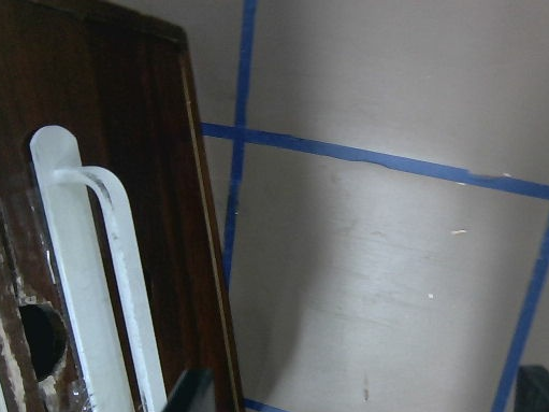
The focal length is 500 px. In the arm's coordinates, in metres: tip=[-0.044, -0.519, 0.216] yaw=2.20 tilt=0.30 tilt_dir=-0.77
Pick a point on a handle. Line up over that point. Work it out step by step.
Handle: at (63, 180)
Spot straight below the gripper: (439, 233)
Gap right in the picture ≈ -0.162 m
Gap up in the picture ≈ 0.054 m
Picture right, in the arm's axes = (cos(yaw), sin(yaw)) = (cos(2.20), sin(2.20)) = (-0.589, 0.808)
Picture up, in the arm's axes = (-sin(yaw), cos(yaw)) = (-0.808, -0.589)
Move = gap right × picture right + gap up × picture up = -0.162 × (-0.589, 0.808) + 0.054 × (-0.808, -0.589) = (0.052, -0.163) m
New position = tip + move = (-0.044, -0.519) + (0.052, -0.163) = (0.008, -0.682) m
Length of the move = √(0.052² + (-0.163)²) = 0.171 m
Lined up already (within 0.02 m)? 0.171 ≥ 0.02, so no
